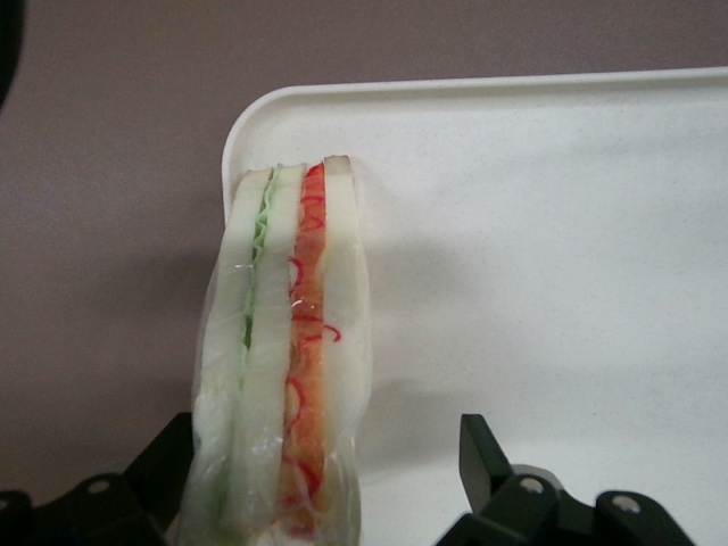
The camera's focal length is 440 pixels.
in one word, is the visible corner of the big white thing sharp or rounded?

rounded

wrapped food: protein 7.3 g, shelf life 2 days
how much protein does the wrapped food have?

7.3 g

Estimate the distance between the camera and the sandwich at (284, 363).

131 millimetres

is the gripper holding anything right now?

no, its fingers are open with a wrapped sandwich between them.

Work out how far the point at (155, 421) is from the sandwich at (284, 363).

132 millimetres

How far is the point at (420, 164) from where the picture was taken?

190 millimetres

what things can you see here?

wrapped sandwich, white tray, black gripper fingers

